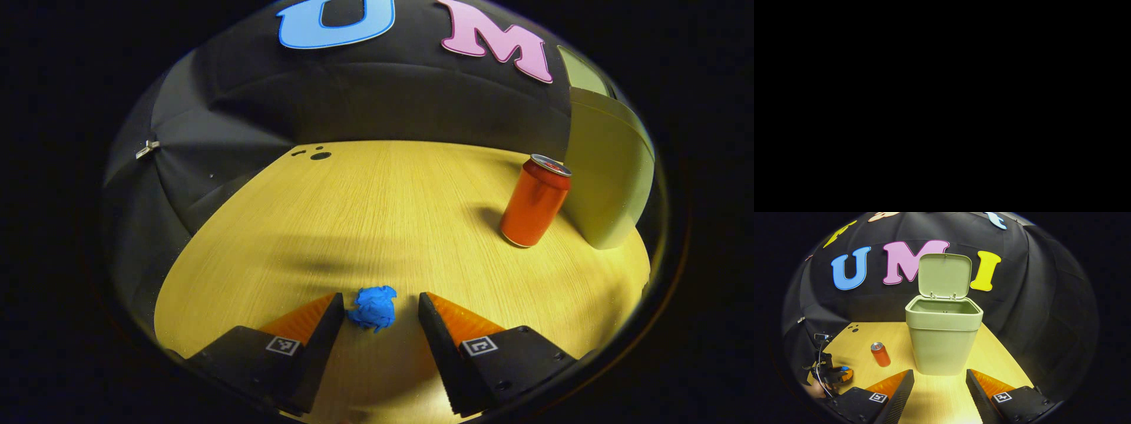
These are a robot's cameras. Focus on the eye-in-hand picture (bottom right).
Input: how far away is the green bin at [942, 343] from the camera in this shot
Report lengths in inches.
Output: 10.9 in.
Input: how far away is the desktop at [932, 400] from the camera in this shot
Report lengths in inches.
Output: 9.8 in.
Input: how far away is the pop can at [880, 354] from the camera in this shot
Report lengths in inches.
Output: 13.4 in.
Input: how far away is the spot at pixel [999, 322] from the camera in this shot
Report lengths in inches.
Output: 31.4 in.
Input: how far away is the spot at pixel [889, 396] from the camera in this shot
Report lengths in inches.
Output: 2.5 in.
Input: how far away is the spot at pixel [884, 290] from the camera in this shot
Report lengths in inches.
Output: 22.1 in.
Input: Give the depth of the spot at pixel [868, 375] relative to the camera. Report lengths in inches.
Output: 12.0 in.
